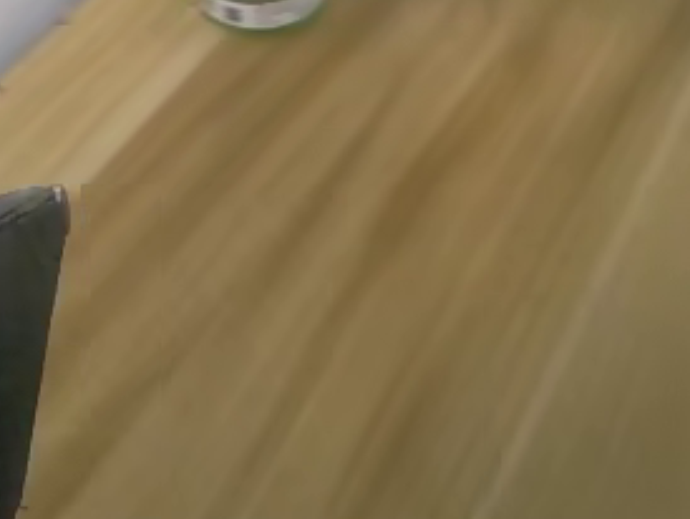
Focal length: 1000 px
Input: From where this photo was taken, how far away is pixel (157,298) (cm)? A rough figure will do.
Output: 25 cm
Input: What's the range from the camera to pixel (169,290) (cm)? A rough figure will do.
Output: 25 cm
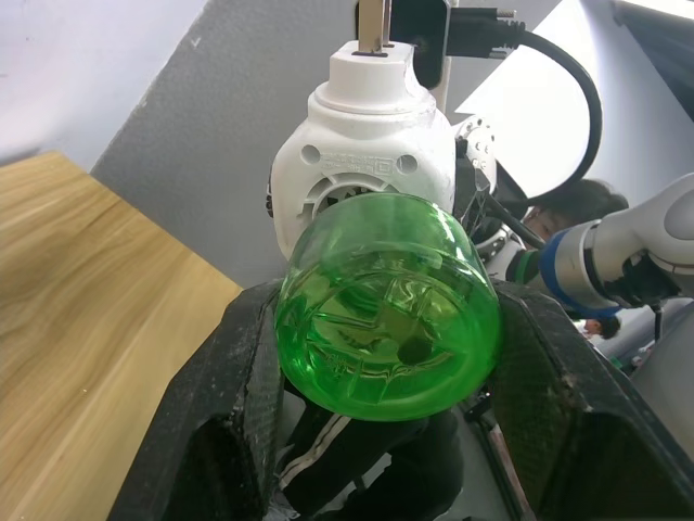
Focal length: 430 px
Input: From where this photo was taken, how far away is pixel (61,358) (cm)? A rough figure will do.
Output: 30 cm
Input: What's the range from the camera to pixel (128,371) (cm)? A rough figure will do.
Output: 33 cm
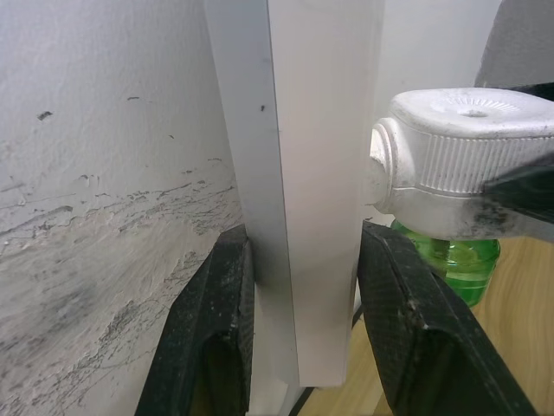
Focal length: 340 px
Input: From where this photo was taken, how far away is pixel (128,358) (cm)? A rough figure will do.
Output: 11 cm
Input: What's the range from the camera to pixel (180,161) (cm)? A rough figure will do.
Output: 10 cm
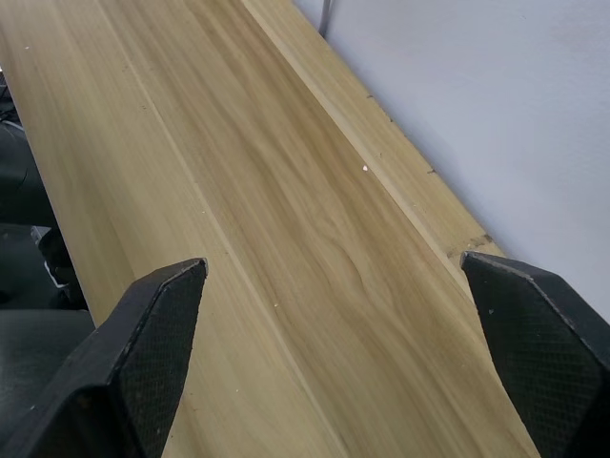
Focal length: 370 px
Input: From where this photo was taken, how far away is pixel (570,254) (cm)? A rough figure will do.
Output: 26 cm
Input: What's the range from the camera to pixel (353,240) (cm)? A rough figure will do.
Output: 29 cm
